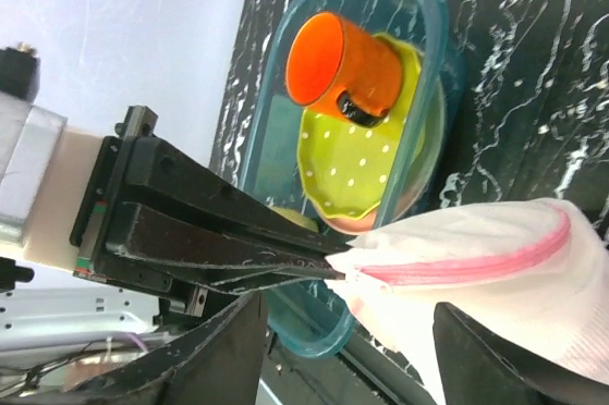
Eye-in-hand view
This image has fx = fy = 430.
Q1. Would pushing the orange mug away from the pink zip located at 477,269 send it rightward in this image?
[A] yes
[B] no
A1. B

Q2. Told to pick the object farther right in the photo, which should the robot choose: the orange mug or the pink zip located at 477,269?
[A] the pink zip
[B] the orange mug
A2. A

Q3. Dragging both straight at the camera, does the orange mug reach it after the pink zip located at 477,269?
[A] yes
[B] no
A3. A

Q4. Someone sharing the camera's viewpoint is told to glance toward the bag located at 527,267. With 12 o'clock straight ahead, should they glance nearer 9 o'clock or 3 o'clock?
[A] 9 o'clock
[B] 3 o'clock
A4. B

